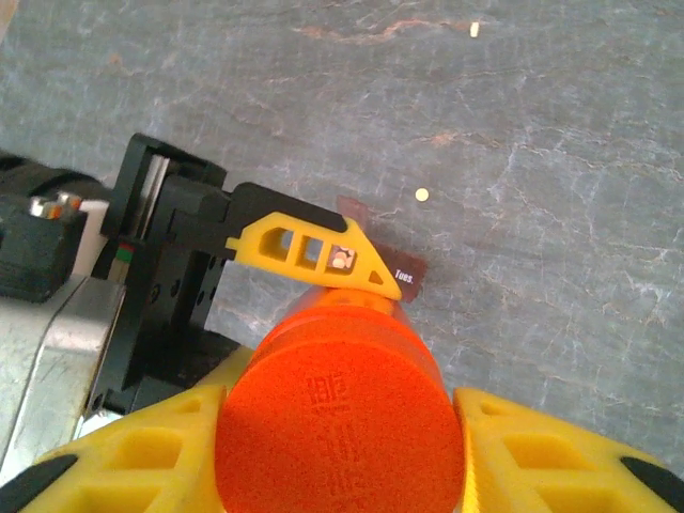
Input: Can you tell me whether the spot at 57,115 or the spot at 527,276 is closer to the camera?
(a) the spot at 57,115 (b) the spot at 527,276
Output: (b)
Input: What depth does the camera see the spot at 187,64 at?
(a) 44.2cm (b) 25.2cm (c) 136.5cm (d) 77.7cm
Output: (a)
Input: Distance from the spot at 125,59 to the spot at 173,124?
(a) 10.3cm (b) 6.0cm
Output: (a)
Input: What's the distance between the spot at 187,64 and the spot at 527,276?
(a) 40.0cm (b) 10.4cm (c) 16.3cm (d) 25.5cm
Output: (a)
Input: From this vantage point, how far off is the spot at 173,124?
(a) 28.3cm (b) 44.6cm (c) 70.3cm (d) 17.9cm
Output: (b)
